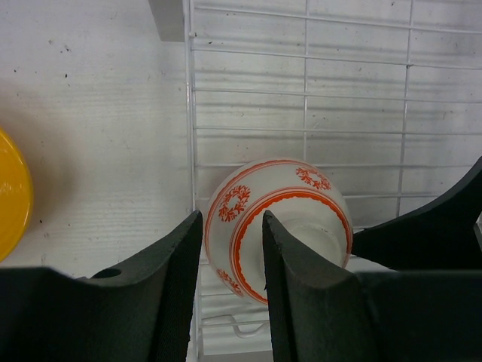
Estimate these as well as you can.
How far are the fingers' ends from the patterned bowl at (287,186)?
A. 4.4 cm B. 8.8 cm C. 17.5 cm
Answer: A
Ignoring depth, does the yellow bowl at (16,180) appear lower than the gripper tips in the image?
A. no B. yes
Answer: A
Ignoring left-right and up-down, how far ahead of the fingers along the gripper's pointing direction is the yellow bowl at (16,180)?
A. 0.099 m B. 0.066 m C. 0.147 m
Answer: B
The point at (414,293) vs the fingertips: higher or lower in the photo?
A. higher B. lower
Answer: B
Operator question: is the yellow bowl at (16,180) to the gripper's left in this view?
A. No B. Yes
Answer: B
